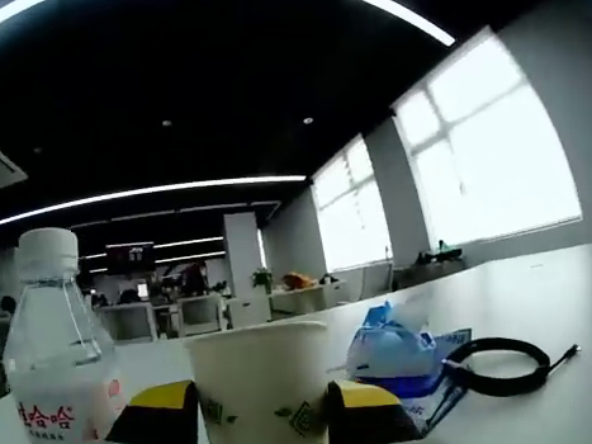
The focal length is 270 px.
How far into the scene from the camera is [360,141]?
3.926 m

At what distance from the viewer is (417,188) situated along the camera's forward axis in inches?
113.69

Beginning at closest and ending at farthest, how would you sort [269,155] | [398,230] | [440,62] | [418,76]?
[440,62] < [418,76] < [398,230] < [269,155]

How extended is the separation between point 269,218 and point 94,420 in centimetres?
641.4

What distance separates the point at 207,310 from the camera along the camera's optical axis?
2529 mm

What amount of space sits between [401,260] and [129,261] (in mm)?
3796

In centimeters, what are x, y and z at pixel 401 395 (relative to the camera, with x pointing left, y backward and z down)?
(-10.7, -20.6, 16.2)

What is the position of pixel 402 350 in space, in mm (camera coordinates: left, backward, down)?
(-116, -244, 131)

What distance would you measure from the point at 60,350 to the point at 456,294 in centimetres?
88.6

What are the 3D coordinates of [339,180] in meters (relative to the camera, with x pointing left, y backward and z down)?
(-0.740, -4.537, -0.713)

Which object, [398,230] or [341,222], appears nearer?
[398,230]

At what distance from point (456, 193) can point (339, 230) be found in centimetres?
243.7

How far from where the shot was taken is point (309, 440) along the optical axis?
8.2cm

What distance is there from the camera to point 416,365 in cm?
23.2

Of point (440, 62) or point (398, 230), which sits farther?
point (398, 230)

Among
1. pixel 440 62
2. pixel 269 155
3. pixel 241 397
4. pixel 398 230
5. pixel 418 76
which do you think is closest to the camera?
pixel 241 397

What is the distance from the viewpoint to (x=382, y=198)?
3491mm

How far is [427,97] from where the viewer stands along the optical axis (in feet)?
8.435

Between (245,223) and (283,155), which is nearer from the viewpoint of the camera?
(283,155)

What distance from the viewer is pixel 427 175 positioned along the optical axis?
2744mm

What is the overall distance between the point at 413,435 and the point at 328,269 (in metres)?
4.976

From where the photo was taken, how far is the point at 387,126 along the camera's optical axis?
329.9 cm

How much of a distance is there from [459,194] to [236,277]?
4.376 m
